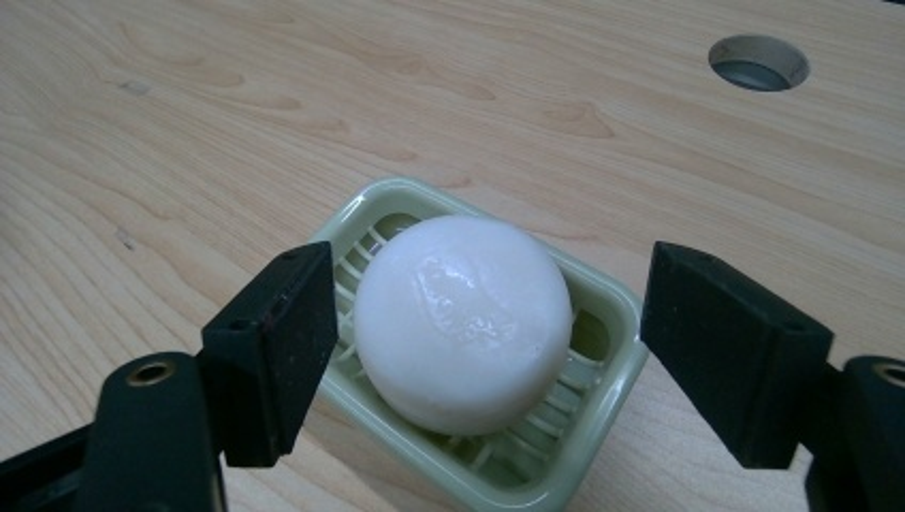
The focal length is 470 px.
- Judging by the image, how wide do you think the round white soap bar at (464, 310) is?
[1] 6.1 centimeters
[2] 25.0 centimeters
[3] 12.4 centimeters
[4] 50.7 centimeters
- [1] 6.1 centimeters
